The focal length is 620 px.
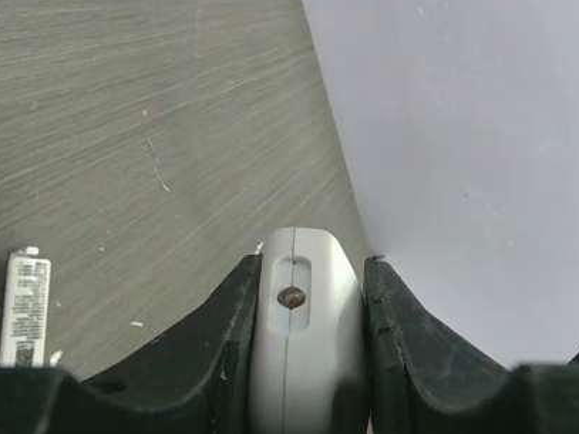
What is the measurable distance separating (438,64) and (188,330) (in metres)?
0.675

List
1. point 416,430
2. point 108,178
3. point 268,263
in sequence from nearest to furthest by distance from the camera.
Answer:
point 416,430, point 268,263, point 108,178

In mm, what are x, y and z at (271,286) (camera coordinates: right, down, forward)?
(-3, 13, 113)

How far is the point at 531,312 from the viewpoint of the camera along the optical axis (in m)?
0.790

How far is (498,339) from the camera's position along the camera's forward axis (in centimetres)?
81.8

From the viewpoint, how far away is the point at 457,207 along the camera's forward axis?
0.768 meters

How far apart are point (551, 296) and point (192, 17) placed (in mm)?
567

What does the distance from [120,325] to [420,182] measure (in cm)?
49.9

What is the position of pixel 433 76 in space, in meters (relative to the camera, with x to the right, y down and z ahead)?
(0.172, -0.168, 0.720)

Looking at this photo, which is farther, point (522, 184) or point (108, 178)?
point (522, 184)

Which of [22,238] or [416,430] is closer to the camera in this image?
[416,430]

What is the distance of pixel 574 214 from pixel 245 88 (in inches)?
17.33

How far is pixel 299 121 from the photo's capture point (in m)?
0.655

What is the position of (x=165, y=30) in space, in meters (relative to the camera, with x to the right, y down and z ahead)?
(-0.090, -0.136, 0.447)

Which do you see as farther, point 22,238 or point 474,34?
point 474,34

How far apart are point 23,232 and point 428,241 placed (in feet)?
1.898

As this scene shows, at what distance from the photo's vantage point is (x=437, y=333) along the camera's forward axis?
9.5cm

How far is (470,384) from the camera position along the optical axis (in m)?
0.073

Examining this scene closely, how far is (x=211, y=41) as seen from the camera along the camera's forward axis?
0.505 meters

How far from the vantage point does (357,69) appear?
74.1 centimetres

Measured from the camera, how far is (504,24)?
2.229 ft

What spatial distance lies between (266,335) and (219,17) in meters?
0.465

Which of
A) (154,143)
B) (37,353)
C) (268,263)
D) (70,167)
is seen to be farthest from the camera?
(154,143)
